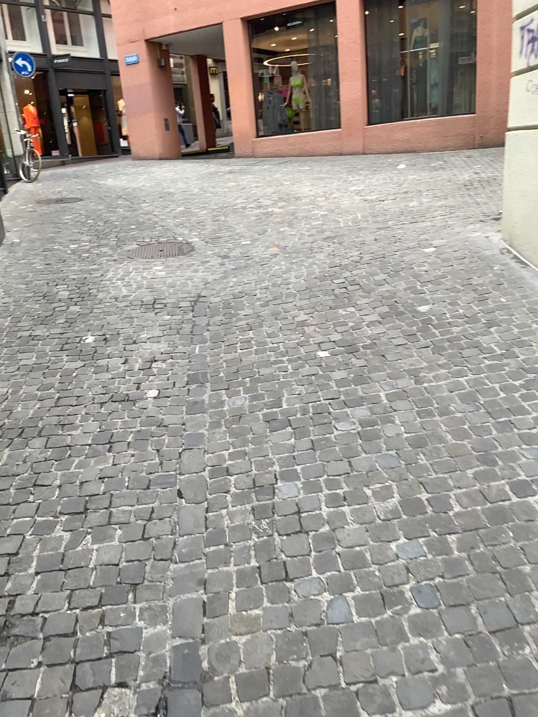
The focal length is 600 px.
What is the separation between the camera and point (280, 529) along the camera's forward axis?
87.3 inches

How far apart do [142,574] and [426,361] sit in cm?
188

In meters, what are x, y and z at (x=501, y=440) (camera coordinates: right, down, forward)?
(0.99, 0.38, 2.53)

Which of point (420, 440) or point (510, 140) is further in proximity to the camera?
point (510, 140)

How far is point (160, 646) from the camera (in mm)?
1811

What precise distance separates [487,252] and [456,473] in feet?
9.29

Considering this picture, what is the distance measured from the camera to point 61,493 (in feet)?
8.38

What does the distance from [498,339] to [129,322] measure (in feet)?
8.41

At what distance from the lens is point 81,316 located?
4590mm

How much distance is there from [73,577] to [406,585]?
1.15 metres

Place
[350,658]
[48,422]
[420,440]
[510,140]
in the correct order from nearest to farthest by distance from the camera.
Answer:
[350,658]
[420,440]
[48,422]
[510,140]

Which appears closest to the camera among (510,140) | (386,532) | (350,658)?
(350,658)

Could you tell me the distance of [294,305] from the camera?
4352mm

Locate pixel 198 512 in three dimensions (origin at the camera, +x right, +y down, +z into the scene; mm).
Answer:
(-272, 641, 2365)

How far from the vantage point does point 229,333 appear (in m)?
4.05

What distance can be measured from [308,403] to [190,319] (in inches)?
64.0

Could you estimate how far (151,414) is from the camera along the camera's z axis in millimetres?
3135

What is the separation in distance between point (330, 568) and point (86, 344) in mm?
2626

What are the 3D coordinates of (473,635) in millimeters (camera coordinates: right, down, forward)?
(590, 818, 1713)

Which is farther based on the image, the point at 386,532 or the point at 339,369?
the point at 339,369

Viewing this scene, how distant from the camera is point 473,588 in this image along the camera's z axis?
1855 mm

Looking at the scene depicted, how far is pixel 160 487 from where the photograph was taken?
100 inches

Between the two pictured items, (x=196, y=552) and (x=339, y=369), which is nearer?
(x=196, y=552)
